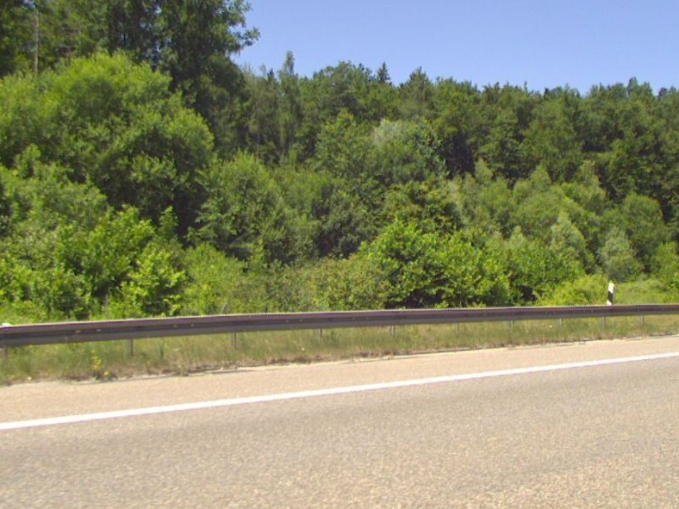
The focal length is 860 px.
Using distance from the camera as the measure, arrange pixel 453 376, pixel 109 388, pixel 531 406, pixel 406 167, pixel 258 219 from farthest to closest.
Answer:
pixel 406 167 → pixel 258 219 → pixel 453 376 → pixel 109 388 → pixel 531 406

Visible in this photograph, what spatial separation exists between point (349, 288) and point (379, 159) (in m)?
26.2

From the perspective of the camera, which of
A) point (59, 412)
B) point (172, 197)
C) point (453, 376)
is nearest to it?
point (59, 412)

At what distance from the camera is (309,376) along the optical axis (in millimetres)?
12545

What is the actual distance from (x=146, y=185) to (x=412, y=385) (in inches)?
1291

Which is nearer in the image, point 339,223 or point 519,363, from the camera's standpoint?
point 519,363

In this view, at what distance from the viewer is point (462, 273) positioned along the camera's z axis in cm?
3376

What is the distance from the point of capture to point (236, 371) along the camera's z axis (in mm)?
13340

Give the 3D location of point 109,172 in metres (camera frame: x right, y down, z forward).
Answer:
(-11.21, -3.82, 41.59)

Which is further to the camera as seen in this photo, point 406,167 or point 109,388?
point 406,167

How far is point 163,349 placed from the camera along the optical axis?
13.6 metres

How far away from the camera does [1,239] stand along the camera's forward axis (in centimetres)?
2938

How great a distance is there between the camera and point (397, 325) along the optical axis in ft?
60.4

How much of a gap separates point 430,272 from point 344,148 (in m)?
26.2

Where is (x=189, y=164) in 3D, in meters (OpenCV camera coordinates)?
(-7.68, -4.38, 43.64)

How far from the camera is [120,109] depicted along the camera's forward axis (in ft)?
141

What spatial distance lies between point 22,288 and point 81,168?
14997 mm

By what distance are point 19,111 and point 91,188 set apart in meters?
7.21

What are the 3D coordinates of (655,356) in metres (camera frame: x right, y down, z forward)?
(5.95, 1.85, 16.17)

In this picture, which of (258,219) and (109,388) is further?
(258,219)

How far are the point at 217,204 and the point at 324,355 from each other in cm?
3621

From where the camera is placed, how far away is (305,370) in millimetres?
13354

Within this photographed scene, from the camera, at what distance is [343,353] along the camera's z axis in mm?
15497
